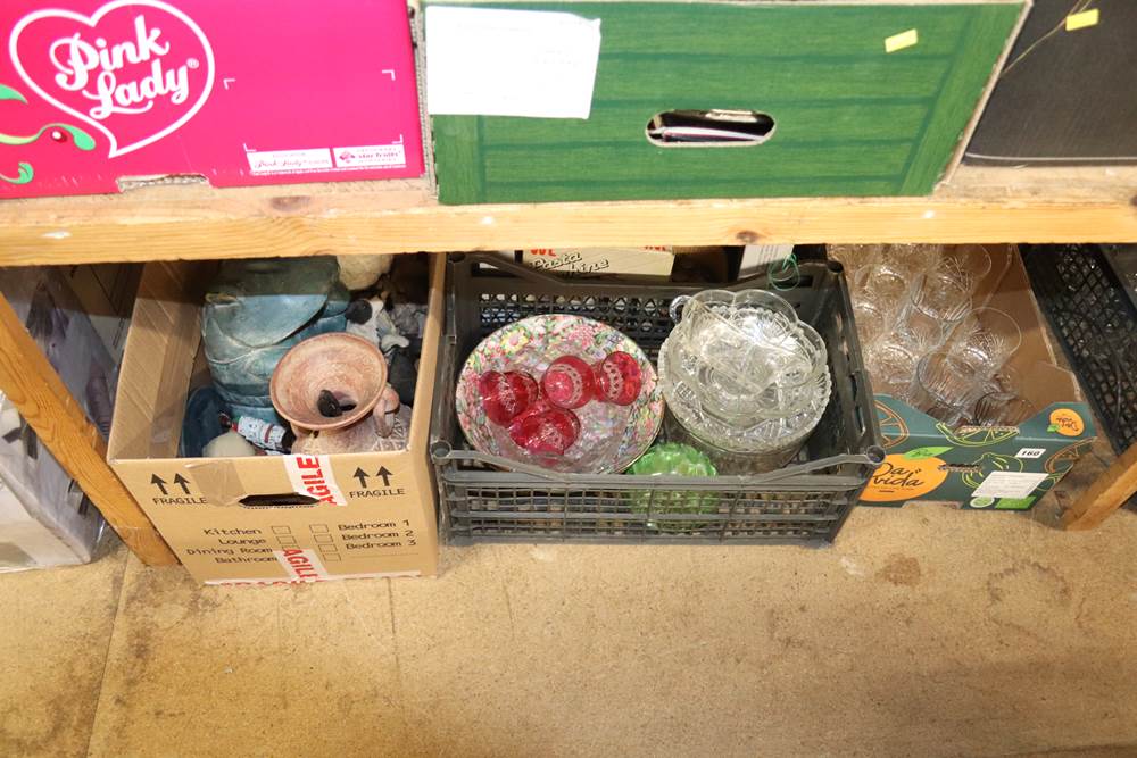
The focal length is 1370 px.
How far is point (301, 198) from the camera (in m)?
1.421
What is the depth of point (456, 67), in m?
1.313
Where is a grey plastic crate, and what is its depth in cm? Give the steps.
Pixel: (646, 499)
Opposite edges: (434, 407), (881, 451)
Size in the image = √((881 - 434)² + (451 - 407)²) = 449 px
Real size ≈ 60.0 cm
Distance from the camera = focal length · real size / size in the image = 1370 · 60.0 / 449 = 183.1 cm
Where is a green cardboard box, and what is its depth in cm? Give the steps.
Pixel: (989, 448)
Opposite edges: (866, 505), (1062, 368)
Size in the image = √((1062 - 866)² + (505 - 368)²) = 239 px
Real size ≈ 32.0 cm
Distance from the camera = focal length · real size / size in the image = 1370 · 32.0 / 239 = 183.4 cm
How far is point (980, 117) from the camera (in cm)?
139.3
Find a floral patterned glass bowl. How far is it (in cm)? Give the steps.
Pixel: (596, 418)
Opposite edges: (466, 361), (657, 427)
Size in the image = √((657 - 466)² + (427 - 361)²) = 202 px
Real size ≈ 27.5 cm
Distance from the camera = focal length · real size / size in the image = 1370 · 27.5 / 202 = 186.5 cm
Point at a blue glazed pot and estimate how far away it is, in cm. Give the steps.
Pixel: (266, 321)
Opposite edges: (214, 382), (322, 257)
Size in the image = √((322 - 214)² + (382 - 257)²) = 165 px
Real size ≈ 21.8 cm
Distance from the camera = focal length · real size / size in the image = 1370 · 21.8 / 165 = 181.0 cm
